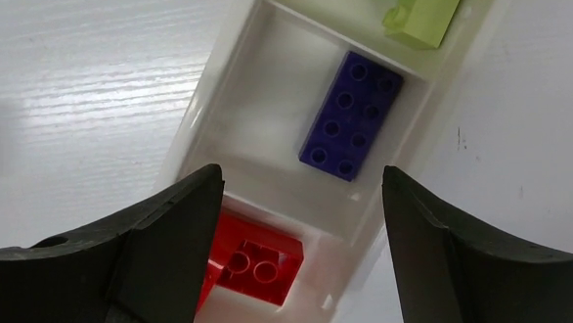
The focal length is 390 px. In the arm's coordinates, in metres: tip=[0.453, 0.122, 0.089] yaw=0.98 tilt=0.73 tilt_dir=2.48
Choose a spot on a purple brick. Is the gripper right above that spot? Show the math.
Purple brick: at (364, 89)
Going straight down, the gripper lands at: (298, 143)
Gap right in the picture ≈ 0.035 m
Gap up in the picture ≈ 0.031 m
Picture right, in the arm's axes = (cos(yaw), sin(yaw)) = (cos(0.98), sin(0.98)) = (0.557, 0.830)
Picture up, in the arm's axes = (-sin(yaw), cos(yaw)) = (-0.830, 0.557)
Move = gap right · picture right + gap up · picture up = 0.035 · (0.557, 0.830) + 0.031 · (-0.830, 0.557) = (-0.006, 0.046) m
Target = tip + move = (0.453, 0.122) + (-0.006, 0.046) = (0.447, 0.168) m
Length of the move = √((-0.006)² + 0.046²) = 0.046 m
Lined up (within 0.02 m)? 0.046 ≥ 0.02, so no
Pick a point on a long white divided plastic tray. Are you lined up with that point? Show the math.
Long white divided plastic tray: at (251, 78)
Going straight down, the gripper lands at: (298, 143)
Gap right in the picture ≈ -0.024 m
Gap up in the picture ≈ 0.036 m
Picture right, in the arm's axes = (cos(yaw), sin(yaw)) = (cos(0.98), sin(0.98)) = (0.557, 0.830)
Picture up, in the arm's axes = (-sin(yaw), cos(yaw)) = (-0.830, 0.557)
Move = gap right · picture right + gap up · picture up = -0.024 · (0.557, 0.830) + 0.036 · (-0.830, 0.557) = (-0.043, 0.000) m
Target = tip + move = (0.453, 0.122) + (-0.043, 0.000) = (0.410, 0.122) m
Length of the move = √((-0.043)² + 0.000²) = 0.043 m
Lined up (within 0.02 m)? 0.043 ≥ 0.02, so no
